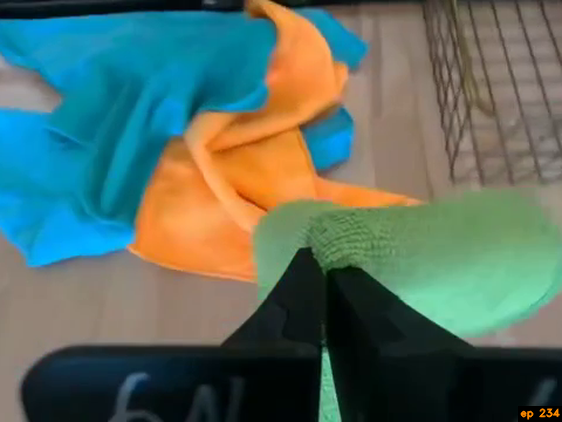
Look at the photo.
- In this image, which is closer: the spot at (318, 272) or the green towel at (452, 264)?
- The spot at (318, 272).
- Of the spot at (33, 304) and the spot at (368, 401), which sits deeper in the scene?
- The spot at (33, 304).
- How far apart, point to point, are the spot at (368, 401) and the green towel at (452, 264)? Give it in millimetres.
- 70 millimetres.
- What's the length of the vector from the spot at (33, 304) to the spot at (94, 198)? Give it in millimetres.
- 108 millimetres.
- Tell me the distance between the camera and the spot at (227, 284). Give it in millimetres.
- 321 millimetres.
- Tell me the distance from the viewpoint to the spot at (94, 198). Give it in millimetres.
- 320 millimetres.
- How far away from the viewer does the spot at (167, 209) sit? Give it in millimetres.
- 329 millimetres.
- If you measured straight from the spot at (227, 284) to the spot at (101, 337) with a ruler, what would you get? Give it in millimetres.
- 112 millimetres.
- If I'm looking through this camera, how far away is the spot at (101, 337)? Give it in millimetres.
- 309 millimetres.
